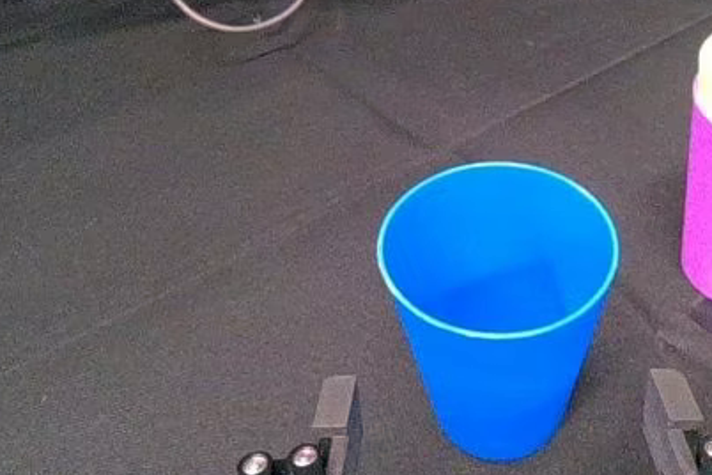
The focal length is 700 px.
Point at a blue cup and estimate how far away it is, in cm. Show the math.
Location: (496, 254)
Endpoints: (465, 167), (562, 418)
Span in the image = sqrt((562 - 465)^2 + (418 - 167)^2) = 269 px
Real span: about 8.2 cm
Depth = focal length * real span / span in the image = 700 * 8.2 / 269 = 21.3 cm
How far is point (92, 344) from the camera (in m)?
0.265
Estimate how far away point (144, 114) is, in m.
0.376
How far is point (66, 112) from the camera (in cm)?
38.0
